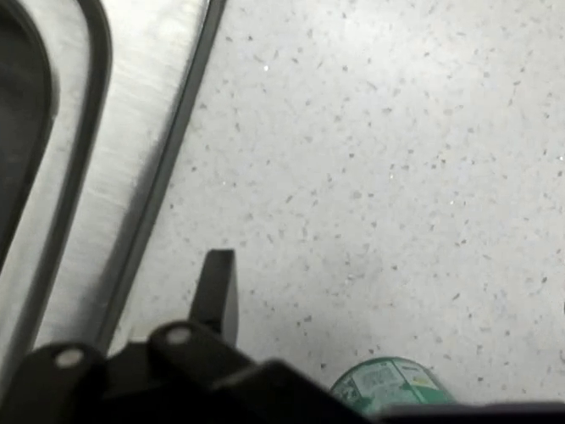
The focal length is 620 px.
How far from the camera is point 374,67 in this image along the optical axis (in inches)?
10.33

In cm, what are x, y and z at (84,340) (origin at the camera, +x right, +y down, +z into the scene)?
(-7.8, 5.0, 24.4)

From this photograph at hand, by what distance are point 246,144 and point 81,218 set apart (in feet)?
0.235

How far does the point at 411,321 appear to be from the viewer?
27.3cm

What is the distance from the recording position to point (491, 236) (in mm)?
274

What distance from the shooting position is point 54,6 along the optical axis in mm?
243

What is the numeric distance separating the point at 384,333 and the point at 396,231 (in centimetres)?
4.5

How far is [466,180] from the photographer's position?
0.889 feet

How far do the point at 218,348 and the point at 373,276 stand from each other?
0.542 ft

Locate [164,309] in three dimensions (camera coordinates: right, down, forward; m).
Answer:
(-0.048, 0.040, 0.256)

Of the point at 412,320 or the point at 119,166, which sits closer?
the point at 119,166

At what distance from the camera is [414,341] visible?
274mm

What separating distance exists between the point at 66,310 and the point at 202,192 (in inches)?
2.76

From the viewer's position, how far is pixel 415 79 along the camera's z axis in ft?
0.869

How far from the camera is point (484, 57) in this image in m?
0.267

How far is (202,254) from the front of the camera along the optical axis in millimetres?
257

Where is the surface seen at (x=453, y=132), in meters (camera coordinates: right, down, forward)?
(0.074, -0.034, 0.269)

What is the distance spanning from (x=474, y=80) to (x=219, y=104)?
11.0 cm
